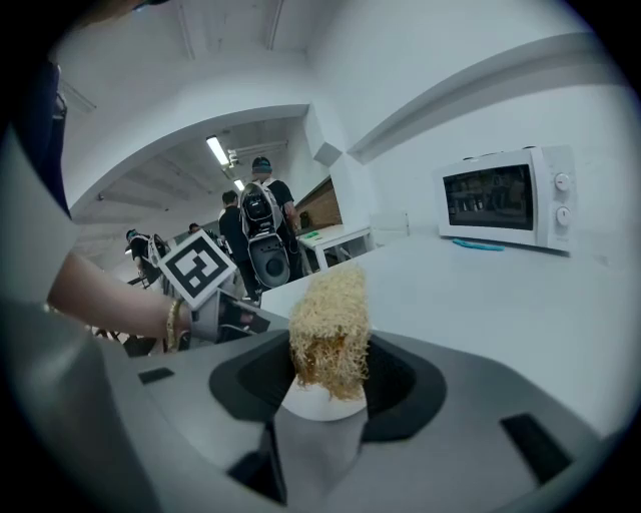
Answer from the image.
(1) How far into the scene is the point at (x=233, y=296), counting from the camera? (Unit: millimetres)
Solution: 152 mm
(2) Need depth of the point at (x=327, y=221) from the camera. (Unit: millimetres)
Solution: 2766 mm
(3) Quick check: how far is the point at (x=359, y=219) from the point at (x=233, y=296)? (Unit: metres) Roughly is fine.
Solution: 1.44 m
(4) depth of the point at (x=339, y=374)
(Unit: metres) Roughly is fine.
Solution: 0.08 m
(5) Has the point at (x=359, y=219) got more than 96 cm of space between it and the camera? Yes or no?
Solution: yes
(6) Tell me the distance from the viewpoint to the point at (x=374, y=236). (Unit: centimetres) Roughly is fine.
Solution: 113 cm
